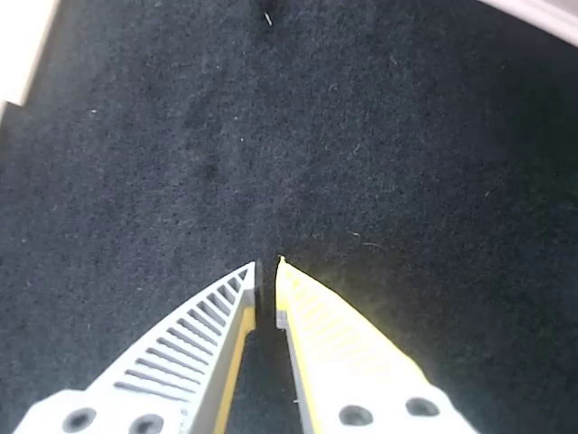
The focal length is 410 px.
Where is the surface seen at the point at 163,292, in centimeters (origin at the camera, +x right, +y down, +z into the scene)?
(-3.9, 2.7, 13.8)

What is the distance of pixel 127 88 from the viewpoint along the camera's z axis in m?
0.145

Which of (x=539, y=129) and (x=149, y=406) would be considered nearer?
(x=149, y=406)

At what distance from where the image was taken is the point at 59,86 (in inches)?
5.76

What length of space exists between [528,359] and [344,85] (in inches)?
4.23

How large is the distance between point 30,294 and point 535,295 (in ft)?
0.549

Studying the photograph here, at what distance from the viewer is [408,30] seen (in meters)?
0.143

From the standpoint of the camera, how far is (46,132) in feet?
0.476

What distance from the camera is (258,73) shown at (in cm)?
14.3

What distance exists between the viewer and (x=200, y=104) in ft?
0.470

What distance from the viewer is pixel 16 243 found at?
14.2cm

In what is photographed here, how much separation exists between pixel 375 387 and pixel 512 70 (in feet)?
0.388

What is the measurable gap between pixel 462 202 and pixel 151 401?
0.110m

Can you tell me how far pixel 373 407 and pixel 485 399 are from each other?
77 millimetres

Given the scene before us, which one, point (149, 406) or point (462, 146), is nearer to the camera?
point (149, 406)

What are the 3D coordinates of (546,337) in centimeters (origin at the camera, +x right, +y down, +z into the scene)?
(8.6, 4.0, 13.1)

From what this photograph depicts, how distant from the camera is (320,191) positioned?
139 mm

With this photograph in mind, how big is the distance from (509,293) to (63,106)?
0.164 m

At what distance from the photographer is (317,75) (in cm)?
14.3

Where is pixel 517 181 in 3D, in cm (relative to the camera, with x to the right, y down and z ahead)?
(7.9, -1.0, 13.6)
